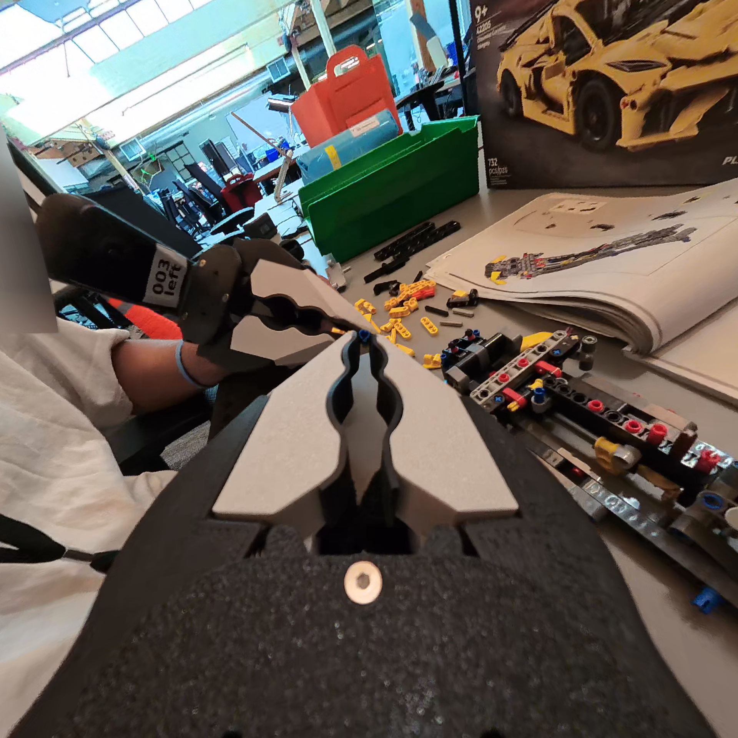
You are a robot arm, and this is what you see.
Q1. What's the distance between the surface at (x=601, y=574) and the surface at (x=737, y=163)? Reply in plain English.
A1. I'd say 42cm.

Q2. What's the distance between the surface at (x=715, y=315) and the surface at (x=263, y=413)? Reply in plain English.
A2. I'd say 28cm.

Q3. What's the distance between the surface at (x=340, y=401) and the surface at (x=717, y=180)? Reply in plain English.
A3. I'd say 43cm.

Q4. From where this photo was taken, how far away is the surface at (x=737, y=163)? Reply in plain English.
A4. Somewhere near 27cm.

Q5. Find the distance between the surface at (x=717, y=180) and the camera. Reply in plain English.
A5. I'd estimate 29cm.

